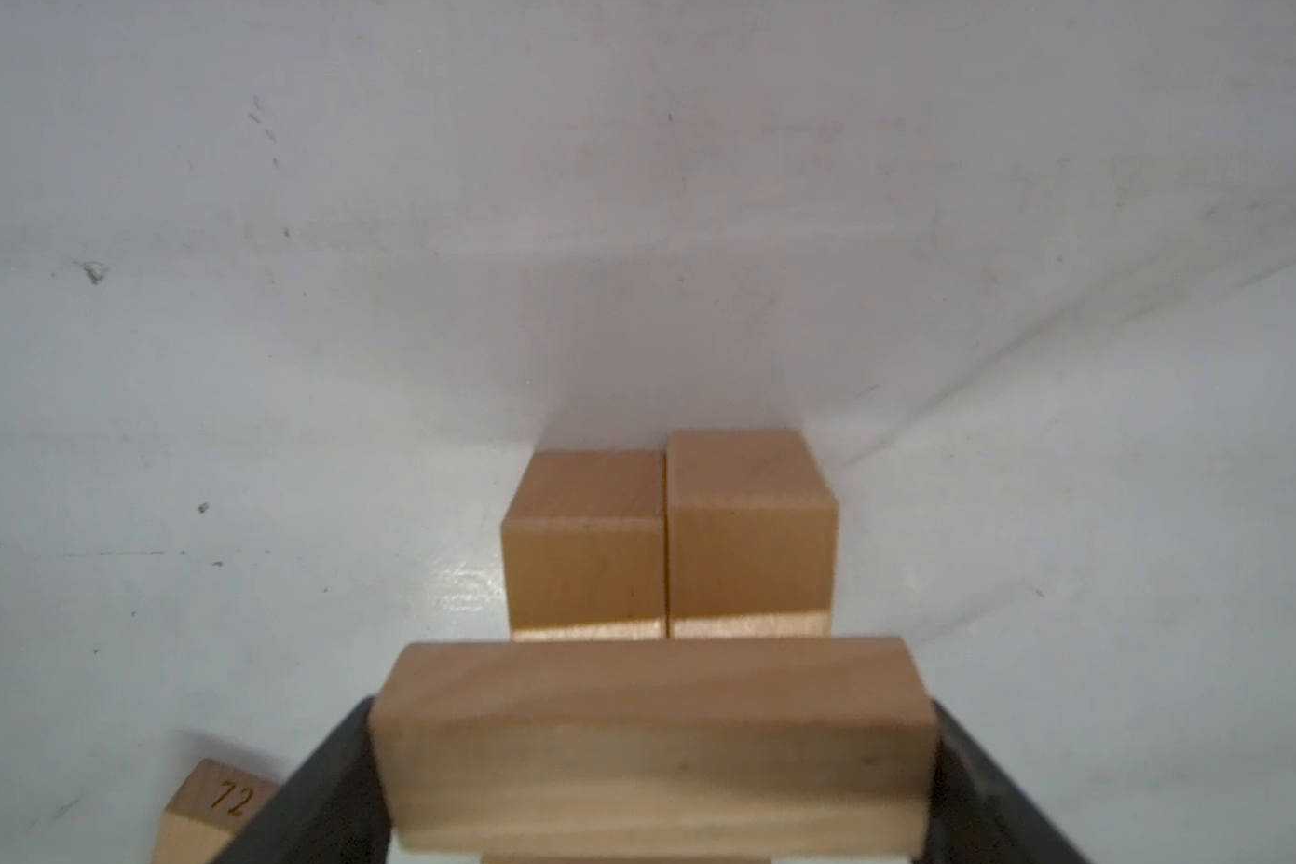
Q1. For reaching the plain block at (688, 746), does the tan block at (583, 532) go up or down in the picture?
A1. down

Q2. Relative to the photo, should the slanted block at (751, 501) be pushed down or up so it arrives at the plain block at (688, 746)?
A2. down

